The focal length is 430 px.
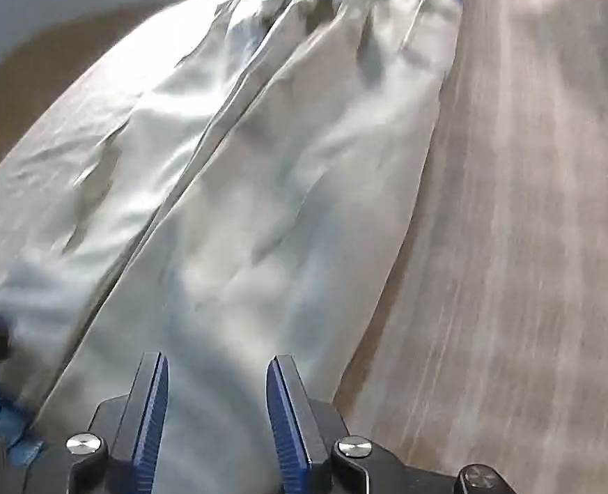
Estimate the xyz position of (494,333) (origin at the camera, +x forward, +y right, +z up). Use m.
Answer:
(0.198, 0.097, -0.041)

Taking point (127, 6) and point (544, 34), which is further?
point (127, 6)

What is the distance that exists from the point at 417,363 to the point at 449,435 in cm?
3.9

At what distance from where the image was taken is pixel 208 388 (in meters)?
0.18

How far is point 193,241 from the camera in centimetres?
22.8

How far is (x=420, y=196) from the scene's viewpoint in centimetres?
26.1

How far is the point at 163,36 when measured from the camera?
0.54 m

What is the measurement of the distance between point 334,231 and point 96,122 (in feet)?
1.11

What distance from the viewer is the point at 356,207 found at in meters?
0.23

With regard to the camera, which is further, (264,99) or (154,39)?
(154,39)

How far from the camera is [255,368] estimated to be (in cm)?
17.8

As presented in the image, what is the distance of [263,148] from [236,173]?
0.03m

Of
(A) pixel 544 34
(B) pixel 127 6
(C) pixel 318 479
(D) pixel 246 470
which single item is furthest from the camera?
(B) pixel 127 6

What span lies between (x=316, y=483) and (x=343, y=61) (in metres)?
0.31

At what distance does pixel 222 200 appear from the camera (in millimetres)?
248

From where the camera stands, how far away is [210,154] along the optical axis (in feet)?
0.85

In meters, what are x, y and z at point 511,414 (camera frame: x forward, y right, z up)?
(0.169, 0.098, -0.073)

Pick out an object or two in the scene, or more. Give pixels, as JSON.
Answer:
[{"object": "checked bedcover", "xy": [577, 200]}]
